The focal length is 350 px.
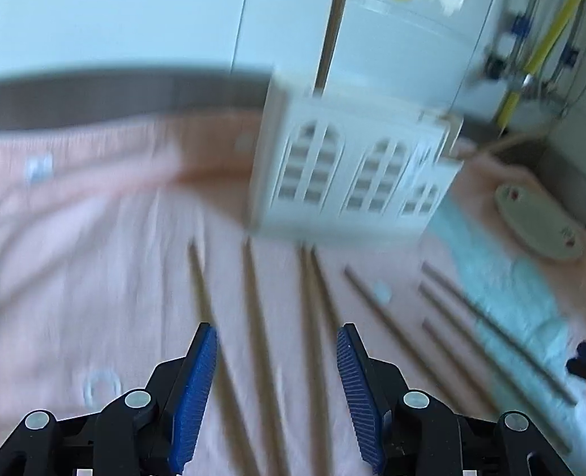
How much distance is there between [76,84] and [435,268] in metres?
0.418

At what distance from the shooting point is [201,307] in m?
0.246

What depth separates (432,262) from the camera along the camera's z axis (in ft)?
1.174

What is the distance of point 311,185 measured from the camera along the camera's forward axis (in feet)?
0.943

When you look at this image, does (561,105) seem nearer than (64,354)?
No

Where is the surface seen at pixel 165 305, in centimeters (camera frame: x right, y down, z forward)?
(-9.2, 4.9, 23.8)

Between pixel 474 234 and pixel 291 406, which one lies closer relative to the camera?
pixel 291 406

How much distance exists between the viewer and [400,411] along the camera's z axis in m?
0.070

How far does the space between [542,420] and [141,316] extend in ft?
1.175

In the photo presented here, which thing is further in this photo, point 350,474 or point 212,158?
point 212,158

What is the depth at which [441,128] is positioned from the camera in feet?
0.870

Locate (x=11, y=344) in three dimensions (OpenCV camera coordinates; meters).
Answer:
(-0.192, 0.072, 0.172)

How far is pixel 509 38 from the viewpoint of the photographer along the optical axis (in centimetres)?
39.8

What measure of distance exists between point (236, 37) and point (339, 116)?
0.562 ft

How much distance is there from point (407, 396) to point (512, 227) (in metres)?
0.483

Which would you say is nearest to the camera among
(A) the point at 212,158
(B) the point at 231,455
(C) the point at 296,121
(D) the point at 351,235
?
(B) the point at 231,455

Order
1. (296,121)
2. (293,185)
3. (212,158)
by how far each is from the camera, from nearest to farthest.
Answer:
(296,121)
(293,185)
(212,158)

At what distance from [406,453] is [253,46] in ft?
1.239

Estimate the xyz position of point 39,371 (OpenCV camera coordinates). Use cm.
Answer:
(-16.3, 8.6, 17.0)

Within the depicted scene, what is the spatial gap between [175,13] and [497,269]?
1.537ft

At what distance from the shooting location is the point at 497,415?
227mm

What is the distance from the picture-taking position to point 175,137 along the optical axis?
0.327 meters

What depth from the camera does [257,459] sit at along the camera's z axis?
17.4 cm
